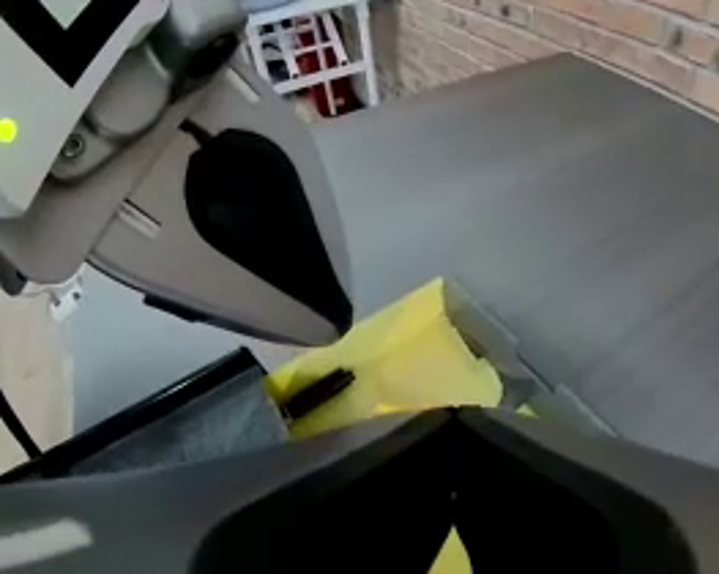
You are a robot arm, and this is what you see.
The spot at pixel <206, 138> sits 14 centimeters from the camera.
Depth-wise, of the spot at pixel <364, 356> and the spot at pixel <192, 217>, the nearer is the spot at pixel <192, 217>.
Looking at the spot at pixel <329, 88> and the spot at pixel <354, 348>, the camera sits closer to the spot at pixel <354, 348>.
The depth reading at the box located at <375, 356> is 30 centimeters.
